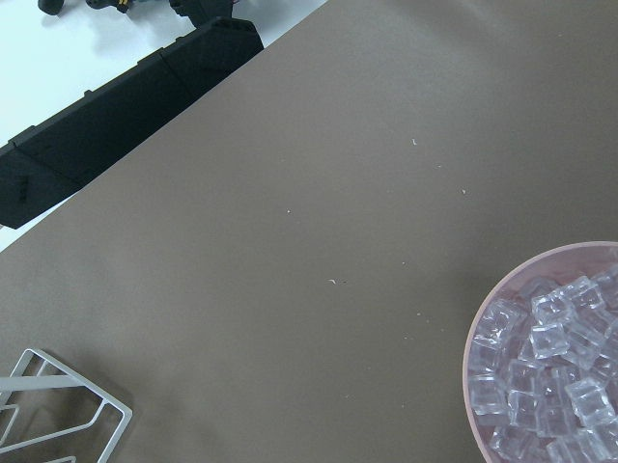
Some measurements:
Edge to edge, the ice at (x=547, y=338) spans 3 centimeters.
